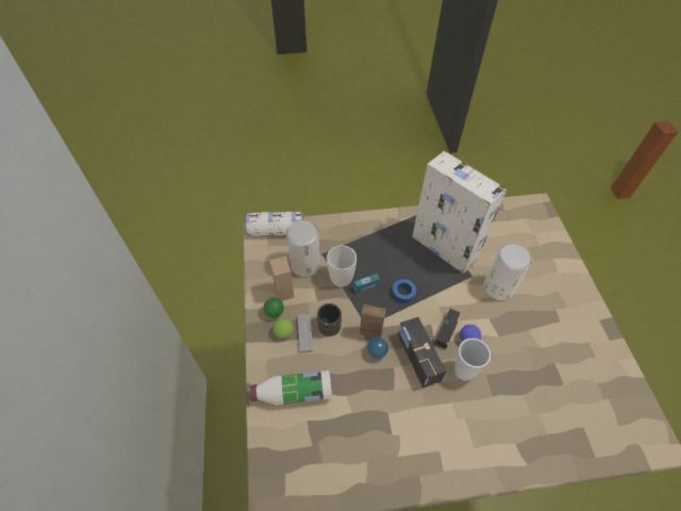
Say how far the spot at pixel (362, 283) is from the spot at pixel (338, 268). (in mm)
75mm
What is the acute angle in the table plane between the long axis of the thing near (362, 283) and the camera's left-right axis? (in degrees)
23°
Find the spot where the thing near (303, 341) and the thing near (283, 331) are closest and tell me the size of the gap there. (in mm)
12mm
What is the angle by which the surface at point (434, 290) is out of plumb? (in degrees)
89°
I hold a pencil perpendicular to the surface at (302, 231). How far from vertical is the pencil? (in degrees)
0°
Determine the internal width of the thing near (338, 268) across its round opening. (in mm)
59mm
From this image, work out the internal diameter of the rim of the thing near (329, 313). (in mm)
42mm
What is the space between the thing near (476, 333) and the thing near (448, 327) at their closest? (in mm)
11mm
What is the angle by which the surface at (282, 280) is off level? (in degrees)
90°
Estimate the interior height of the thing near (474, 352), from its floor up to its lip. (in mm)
83mm
